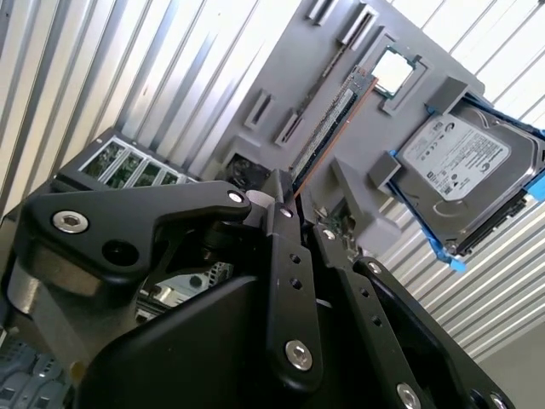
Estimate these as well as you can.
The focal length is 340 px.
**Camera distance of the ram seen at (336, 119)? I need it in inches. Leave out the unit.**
5.1

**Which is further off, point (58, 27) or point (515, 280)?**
point (515, 280)

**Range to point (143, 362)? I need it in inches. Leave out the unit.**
2.2

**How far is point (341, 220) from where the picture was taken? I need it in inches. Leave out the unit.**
15.3

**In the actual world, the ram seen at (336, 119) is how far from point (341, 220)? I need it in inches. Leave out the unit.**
10.6

